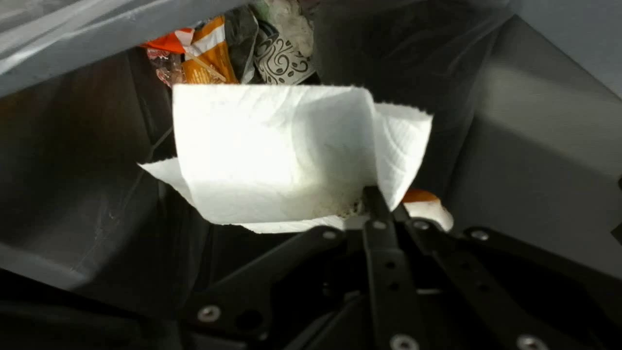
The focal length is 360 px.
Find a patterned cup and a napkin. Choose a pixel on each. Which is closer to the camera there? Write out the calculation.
Patterned cup: pixel (285, 61), depth: about 44.0 cm
Napkin: pixel (272, 150), depth: about 16.5 cm
Depths: 16.5 < 44.0
Closer: napkin
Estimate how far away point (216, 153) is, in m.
0.168
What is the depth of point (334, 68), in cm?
34.5
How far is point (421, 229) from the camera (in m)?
0.126
